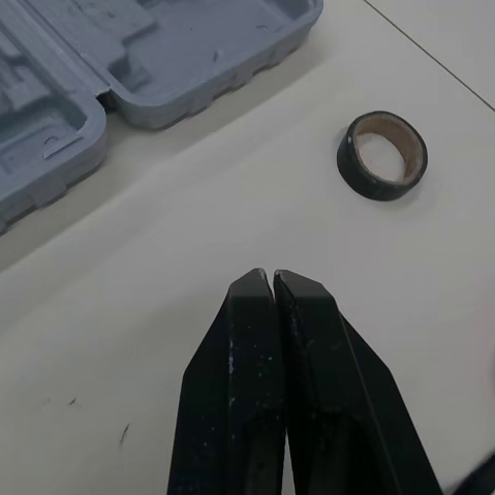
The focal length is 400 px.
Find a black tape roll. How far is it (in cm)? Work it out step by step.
Pixel: (380, 123)
Endpoints: (350, 126), (412, 187)
Apparent size = √((412 − 350)² + (187 − 126)²) = 87 px
Actual size ≈ 3.9 cm
Distance from the camera = focal length × actual size / apparent size = 400 × 3.9 / 87 = 17.9 cm
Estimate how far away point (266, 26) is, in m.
0.212
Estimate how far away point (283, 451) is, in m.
0.061
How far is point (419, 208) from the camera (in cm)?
19.2
